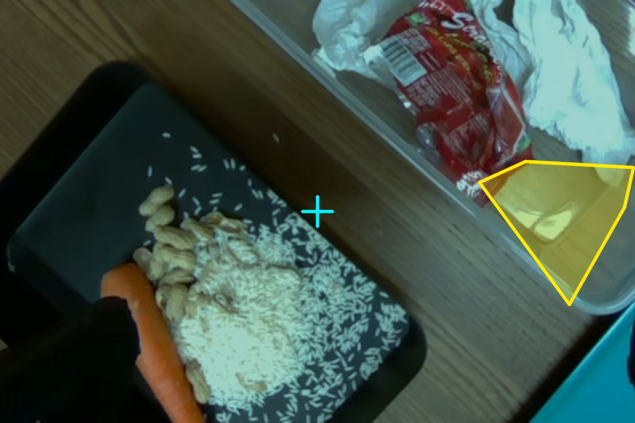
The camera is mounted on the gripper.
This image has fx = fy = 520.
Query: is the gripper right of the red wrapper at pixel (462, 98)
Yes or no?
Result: no
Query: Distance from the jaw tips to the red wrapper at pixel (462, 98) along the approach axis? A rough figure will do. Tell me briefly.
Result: Looks like 0.22 m.
